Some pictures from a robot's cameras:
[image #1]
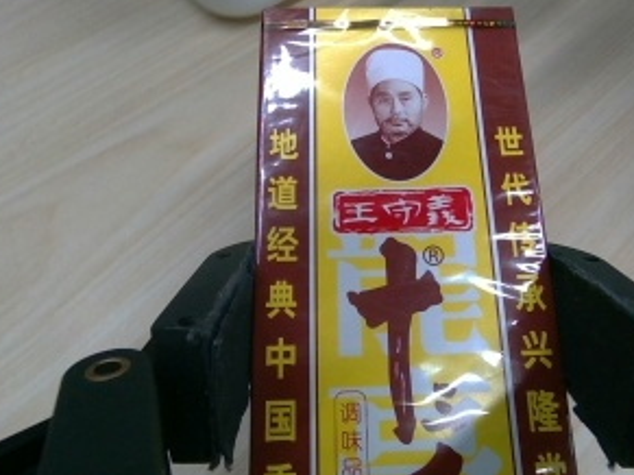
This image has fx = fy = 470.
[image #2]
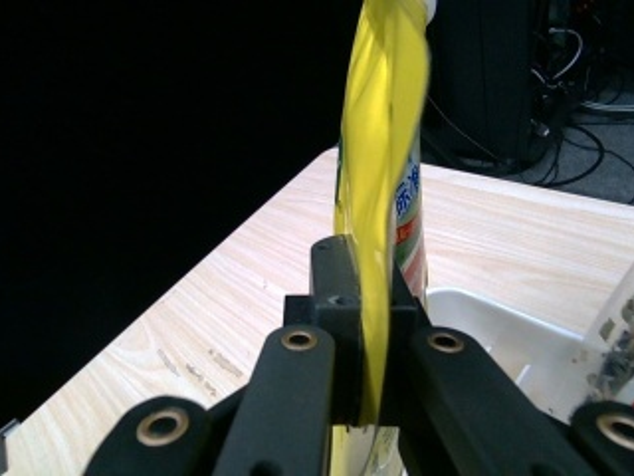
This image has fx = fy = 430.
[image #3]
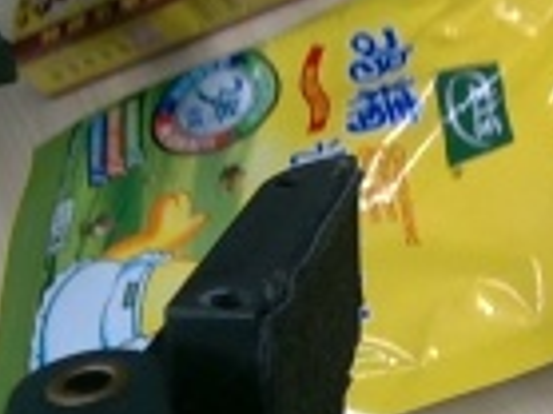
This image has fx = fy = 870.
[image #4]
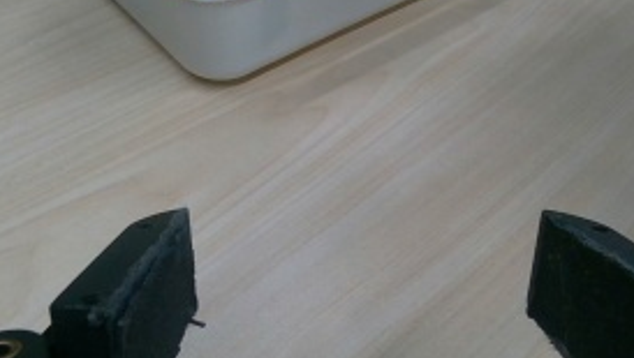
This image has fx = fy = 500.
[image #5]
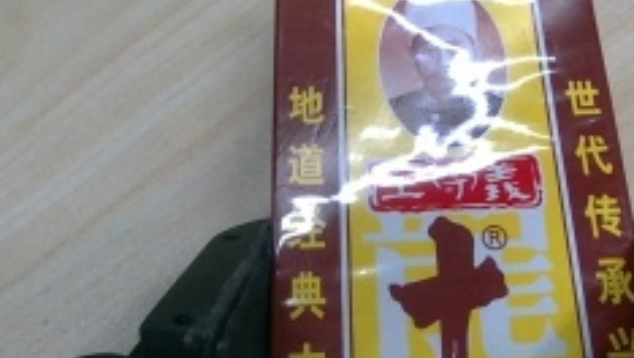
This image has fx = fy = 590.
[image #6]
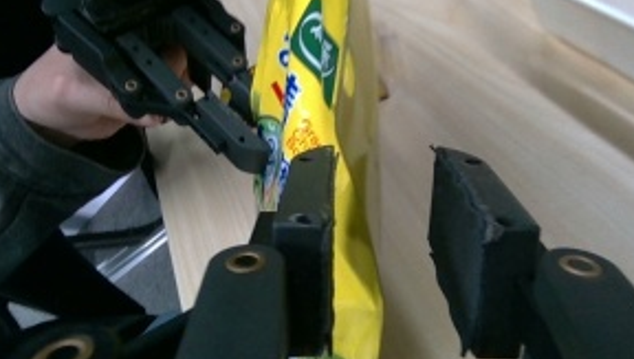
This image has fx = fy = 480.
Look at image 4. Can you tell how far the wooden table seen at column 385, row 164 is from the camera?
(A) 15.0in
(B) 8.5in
B
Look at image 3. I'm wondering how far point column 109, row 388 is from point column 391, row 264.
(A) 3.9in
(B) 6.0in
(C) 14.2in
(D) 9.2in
B
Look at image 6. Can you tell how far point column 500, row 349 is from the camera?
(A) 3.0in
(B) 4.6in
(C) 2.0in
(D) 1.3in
A
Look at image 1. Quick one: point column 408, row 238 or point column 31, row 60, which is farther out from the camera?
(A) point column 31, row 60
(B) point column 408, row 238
A
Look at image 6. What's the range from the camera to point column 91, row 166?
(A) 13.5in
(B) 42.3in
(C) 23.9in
A
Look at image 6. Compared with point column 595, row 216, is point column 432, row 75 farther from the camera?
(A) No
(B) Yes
B
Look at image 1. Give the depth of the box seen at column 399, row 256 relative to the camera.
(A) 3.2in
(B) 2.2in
A
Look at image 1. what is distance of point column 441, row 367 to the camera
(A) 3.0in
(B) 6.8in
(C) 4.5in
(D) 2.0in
A
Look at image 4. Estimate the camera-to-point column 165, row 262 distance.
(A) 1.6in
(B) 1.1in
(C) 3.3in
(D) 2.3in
C
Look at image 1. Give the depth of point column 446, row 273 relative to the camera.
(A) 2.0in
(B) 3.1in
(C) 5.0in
B
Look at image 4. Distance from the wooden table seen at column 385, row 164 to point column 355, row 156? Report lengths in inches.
0.5in.
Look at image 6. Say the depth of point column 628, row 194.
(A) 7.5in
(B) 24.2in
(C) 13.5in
A
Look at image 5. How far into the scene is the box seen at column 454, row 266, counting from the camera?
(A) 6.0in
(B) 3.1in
B
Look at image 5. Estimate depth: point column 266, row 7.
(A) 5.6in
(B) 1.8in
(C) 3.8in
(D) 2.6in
A
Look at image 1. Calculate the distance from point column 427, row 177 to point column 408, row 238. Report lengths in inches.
0.5in.
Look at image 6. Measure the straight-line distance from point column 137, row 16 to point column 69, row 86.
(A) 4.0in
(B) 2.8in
B
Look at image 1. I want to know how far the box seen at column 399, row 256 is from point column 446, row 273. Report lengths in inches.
0.3in.
